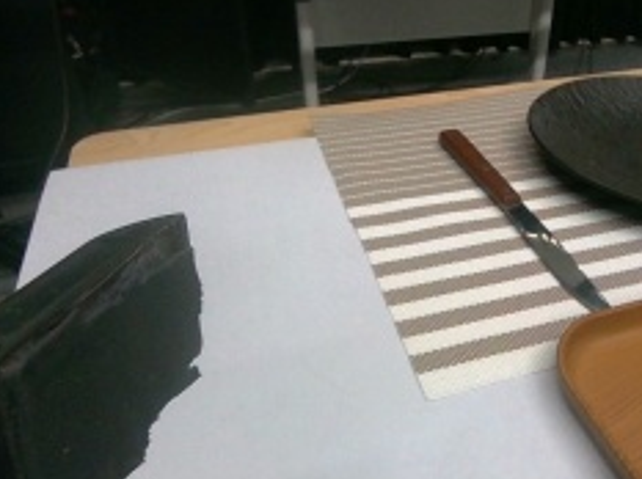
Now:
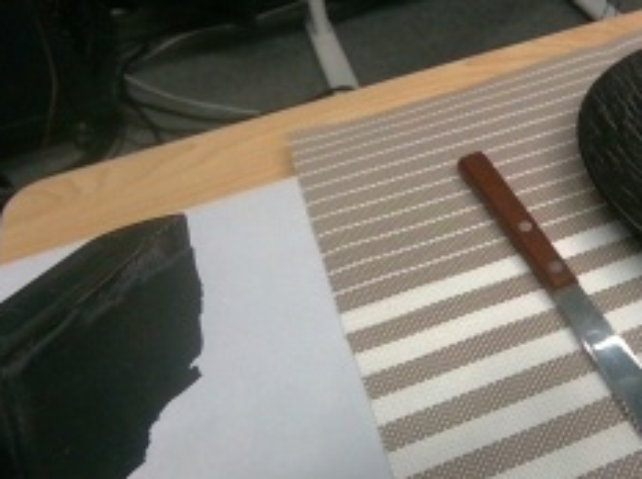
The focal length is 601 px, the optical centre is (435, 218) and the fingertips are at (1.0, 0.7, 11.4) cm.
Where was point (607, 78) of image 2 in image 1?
[553, 92]
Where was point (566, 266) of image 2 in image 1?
[514, 191]
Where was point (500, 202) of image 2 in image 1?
[468, 154]
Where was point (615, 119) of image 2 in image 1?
[556, 116]
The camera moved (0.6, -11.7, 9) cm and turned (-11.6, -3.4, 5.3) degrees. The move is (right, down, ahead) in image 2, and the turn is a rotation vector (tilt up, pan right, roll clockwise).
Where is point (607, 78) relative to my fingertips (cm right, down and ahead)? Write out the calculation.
Same point in image 1: (553, 92)
Lens distortion: small
With the camera's turn undone = (553, 92) rotated by (11.6, 3.4, -5.3) degrees = (581, -59)
Disparity in y = -59 − 78 = -137 px
Pixels from centre = -59 − 218 = -277 px
Depth = (focal length × move down − pixels from centre × move ahead) / disparity = (601 × (-11.7) − (-277) × 9) / (-137) = (-7031.7 − (-2493)) / (-137) = -4538.7 / (-137) = 33.1 cm
Right of the camera = (x − centre x) × depth / focal length = (607 − 435) × 33.1 / 601 = 9.5 cm
Down from the camera = (y − centre y) × depth / focal length = (78 − 218) × 33.1 / 601 = -7.7 cm
From the fingertips = (right, down, depth) − fingertips = (9.5, -7.7, 33.1) − (1.0, 0.7, 11.4) = (8.5, -8.4, 21.7) cm
Is that point where the fingertips would close? no
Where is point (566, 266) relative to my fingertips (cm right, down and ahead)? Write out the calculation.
Same point in image 1: (514, 191)
Lens distortion: small
With the camera's turn undone = (514, 191) rotated by (11.6, 3.4, -5.3) degrees = (545, 56)
Disparity in y = 56 − 266 = -210 px
Pixels from centre = 56 − 218 = -162 px
Depth = (focal length × move down − pixels from centre × move ahead) / disparity = (601 × (-11.7) − (-162) × 9) / (-210) = (-7031.7 − (-1458)) / (-210) = -5573.7 / (-210) = 26.5 cm
Right of the camera = (x − centre x) × depth / focal length = (566 − 435) × 26.5 / 601 = 5.8 cm
Down from the camera = (y − centre y) × depth / focal length = (266 − 218) × 26.5 / 601 = 2.1 cm
From the fingertips = (right, down, depth) − fingertips = (5.8, 2.1, 26.5) − (1.0, 0.7, 11.4) = (4.8, 1.4, 15.1) cm
Is that point where the fingertips would close? no
